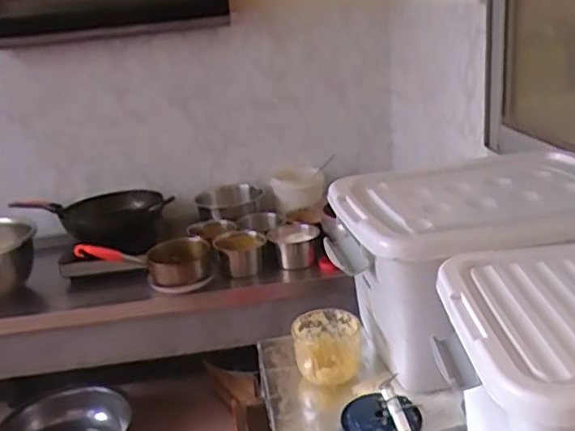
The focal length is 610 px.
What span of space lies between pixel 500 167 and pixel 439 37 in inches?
24.90

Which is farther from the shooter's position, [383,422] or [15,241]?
[15,241]

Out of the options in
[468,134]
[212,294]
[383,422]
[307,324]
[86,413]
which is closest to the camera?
[383,422]

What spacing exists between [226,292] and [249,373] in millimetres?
288

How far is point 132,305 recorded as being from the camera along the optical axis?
1.643 metres

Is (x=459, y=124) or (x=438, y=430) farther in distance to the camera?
(x=459, y=124)

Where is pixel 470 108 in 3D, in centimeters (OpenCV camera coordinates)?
(43.1, -25.4, 145.0)

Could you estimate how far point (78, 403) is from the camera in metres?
2.013

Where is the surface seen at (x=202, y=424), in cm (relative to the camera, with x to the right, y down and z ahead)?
(-26.7, 65.9, 193.9)

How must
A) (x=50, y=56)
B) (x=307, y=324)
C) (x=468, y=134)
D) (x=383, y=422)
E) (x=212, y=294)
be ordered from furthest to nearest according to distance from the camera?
(x=50, y=56)
(x=212, y=294)
(x=468, y=134)
(x=307, y=324)
(x=383, y=422)

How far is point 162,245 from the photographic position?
5.516 ft

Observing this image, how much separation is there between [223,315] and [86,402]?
69.6cm

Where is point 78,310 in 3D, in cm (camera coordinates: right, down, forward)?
(-55.1, 25.2, 162.3)

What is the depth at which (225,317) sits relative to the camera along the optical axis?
1656 mm

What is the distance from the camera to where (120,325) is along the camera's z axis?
5.388 ft

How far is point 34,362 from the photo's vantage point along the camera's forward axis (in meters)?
1.644

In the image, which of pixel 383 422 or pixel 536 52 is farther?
pixel 536 52

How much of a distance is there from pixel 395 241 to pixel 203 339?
1052 millimetres

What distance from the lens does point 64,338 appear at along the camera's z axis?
1644mm

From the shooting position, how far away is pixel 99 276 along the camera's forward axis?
177.6cm

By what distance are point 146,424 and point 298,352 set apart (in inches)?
51.48

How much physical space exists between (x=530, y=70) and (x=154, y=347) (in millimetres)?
1346

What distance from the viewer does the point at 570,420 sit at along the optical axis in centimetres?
47.0
